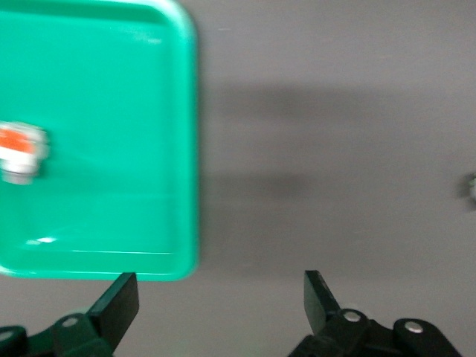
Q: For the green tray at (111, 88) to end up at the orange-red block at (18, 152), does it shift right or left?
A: left
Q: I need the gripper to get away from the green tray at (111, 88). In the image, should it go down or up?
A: down
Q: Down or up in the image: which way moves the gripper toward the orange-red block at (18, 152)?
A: up
